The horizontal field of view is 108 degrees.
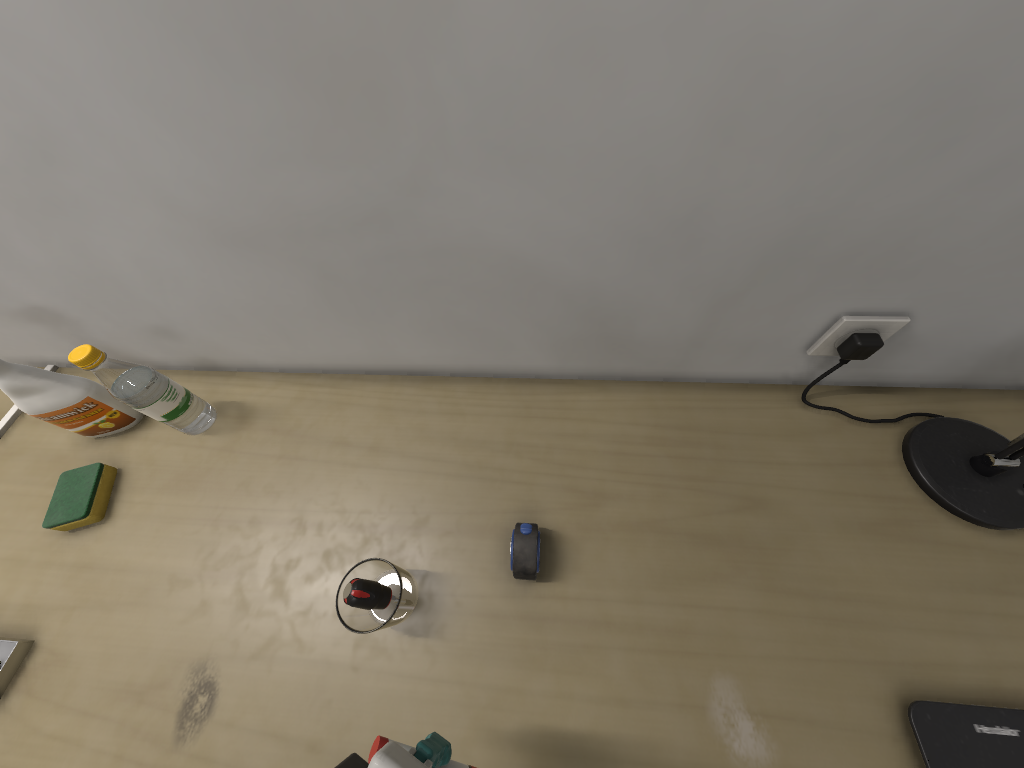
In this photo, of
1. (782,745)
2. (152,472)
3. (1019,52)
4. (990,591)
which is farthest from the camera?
(152,472)

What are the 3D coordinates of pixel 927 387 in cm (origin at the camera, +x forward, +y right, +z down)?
(64.1, 71.2, 0.6)

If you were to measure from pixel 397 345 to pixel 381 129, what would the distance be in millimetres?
347

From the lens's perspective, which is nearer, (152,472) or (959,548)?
(959,548)

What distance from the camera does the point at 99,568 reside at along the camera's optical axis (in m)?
0.573

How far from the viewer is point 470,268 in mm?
481

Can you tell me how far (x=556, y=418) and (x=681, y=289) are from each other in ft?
0.940

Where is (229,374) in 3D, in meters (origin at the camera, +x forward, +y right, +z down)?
(0.750, -0.567, -0.019)

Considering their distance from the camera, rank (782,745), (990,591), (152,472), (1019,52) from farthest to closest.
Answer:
(152,472) → (990,591) → (782,745) → (1019,52)

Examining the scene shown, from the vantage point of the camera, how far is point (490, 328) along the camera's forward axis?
58.3cm

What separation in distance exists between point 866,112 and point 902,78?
2.5cm

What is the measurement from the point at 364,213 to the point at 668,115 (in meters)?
0.320

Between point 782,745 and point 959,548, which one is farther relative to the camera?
point 959,548

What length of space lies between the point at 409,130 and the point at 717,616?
2.193 ft

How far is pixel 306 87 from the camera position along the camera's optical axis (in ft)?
1.052

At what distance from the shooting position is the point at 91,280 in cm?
54.9

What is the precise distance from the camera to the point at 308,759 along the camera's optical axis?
1.461 ft

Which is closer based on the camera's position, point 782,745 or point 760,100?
point 760,100

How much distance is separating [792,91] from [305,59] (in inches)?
15.52

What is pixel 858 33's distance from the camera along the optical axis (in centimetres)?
26.9

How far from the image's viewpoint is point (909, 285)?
0.458 m

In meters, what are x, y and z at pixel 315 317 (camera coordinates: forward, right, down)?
(0.588, -0.309, -0.105)

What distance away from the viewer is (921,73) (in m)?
0.285
